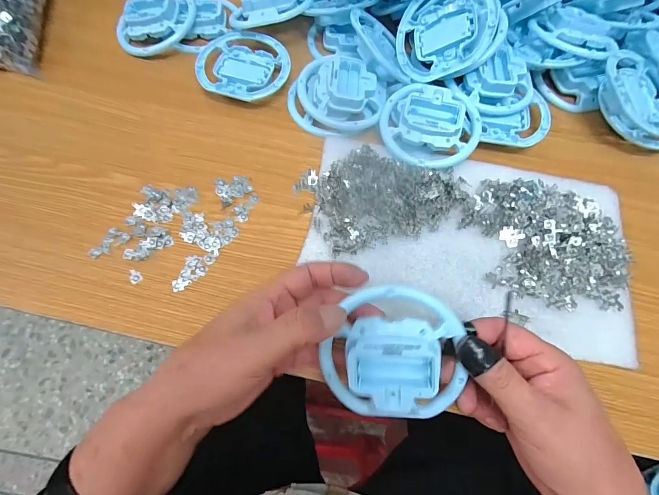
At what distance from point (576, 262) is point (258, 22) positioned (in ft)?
1.401

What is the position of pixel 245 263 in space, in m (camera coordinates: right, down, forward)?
(-0.080, 0.016, 0.327)

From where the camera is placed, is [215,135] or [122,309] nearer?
[122,309]

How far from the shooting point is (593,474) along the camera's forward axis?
194 millimetres

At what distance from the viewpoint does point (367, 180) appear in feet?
1.123

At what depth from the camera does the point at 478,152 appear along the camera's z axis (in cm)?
38.4

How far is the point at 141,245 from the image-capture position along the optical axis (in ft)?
1.079

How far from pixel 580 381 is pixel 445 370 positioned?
0.080 meters

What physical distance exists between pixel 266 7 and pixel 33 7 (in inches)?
11.67

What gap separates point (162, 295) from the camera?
12.36 inches

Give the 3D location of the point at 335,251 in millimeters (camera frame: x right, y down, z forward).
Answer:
(6, 3, 318)

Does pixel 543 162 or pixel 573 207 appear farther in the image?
pixel 543 162

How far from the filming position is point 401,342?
0.224 m

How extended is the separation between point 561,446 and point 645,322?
0.207 m

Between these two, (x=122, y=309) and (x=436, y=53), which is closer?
(x=122, y=309)

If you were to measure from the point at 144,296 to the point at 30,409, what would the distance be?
1083 mm

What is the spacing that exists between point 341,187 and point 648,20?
47.3 cm

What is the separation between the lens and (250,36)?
0.417 metres

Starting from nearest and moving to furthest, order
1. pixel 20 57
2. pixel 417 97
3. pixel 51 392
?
pixel 417 97 → pixel 20 57 → pixel 51 392

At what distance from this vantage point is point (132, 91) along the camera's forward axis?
1.356 feet

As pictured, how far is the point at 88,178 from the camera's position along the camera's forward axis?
1.210ft

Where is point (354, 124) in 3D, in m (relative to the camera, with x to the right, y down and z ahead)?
(0.027, -0.133, 0.370)

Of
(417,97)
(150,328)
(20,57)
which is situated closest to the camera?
(150,328)
